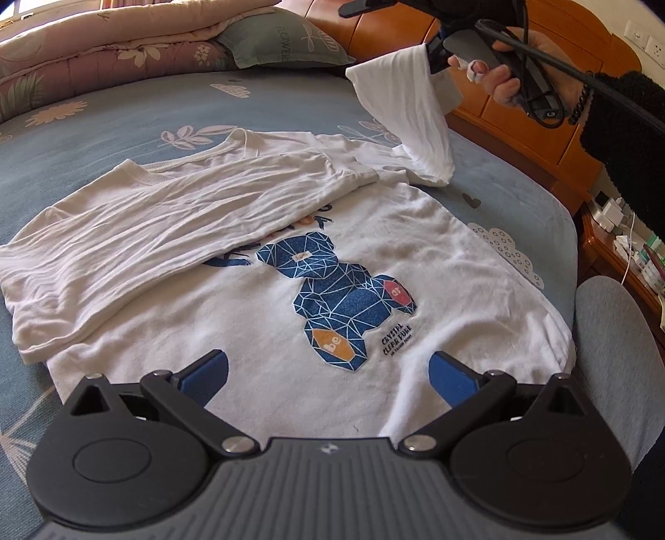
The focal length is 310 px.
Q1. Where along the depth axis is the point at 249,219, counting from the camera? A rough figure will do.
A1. I'd say 0.27 m.

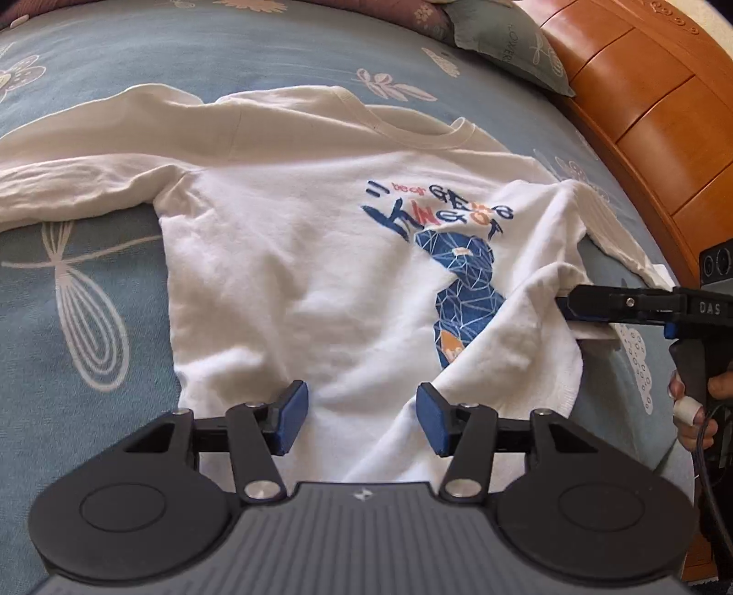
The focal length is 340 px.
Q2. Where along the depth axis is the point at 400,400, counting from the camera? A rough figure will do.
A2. I'd say 0.17 m.

